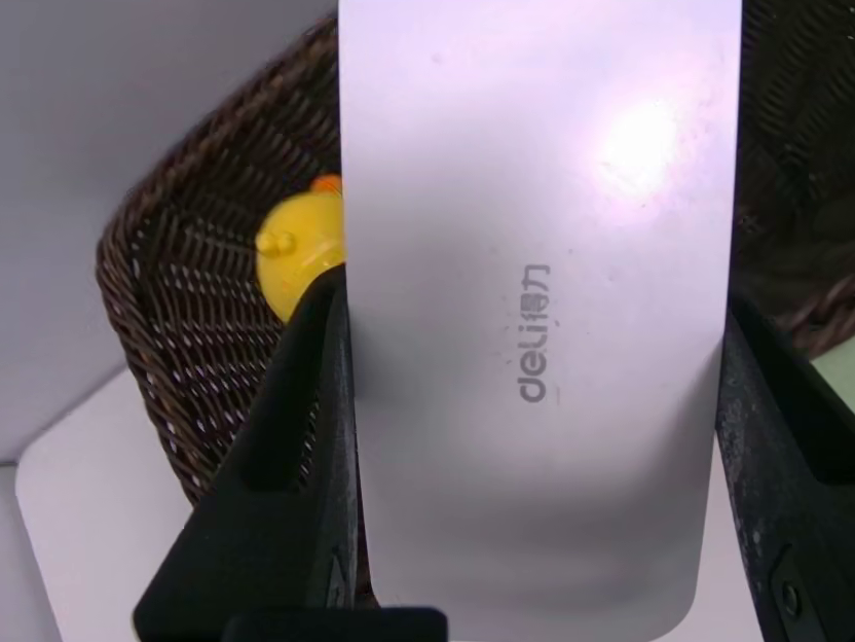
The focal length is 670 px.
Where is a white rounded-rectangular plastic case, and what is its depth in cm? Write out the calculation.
Position in the image: (542, 47)
Edge pixels: (348, 291), (726, 291)
Apparent span = 726 - 348 = 378 px
Physical span ≈ 6.6 cm
Distance = focal length · physical span / apparent span = 670 · 6.6 / 378 = 11.7 cm
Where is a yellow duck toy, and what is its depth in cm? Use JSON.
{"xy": [299, 238], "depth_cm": 21.6}
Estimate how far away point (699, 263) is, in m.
0.114
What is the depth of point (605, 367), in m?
0.119
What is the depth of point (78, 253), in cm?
30.7
